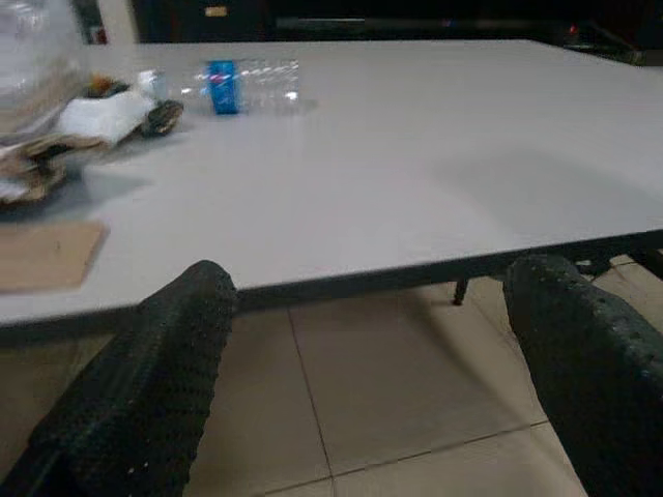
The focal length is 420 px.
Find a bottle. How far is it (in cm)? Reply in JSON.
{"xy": [247, 85], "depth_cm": 40.4}
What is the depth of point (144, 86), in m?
0.388
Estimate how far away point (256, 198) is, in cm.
27.9
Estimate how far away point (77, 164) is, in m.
0.304
